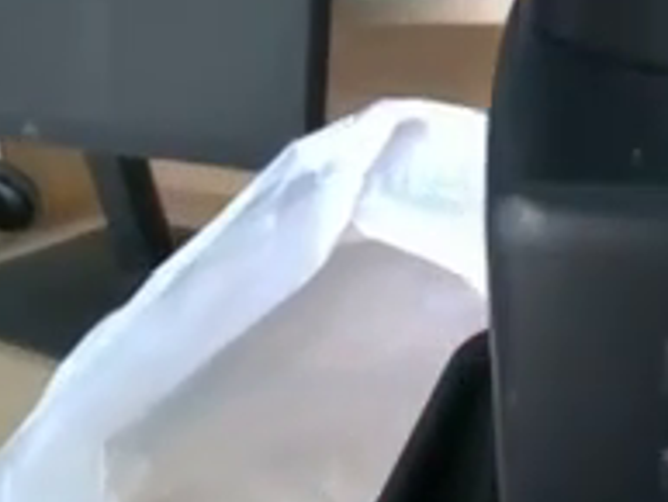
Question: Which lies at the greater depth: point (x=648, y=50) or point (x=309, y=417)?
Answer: That would be point (x=309, y=417).

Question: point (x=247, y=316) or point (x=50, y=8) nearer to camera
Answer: Point (x=247, y=316), by the look of it.

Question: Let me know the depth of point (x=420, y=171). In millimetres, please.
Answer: It's roughly 464 mm from the lens.

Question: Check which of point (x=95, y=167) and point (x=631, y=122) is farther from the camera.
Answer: Point (x=95, y=167), it's more distant.

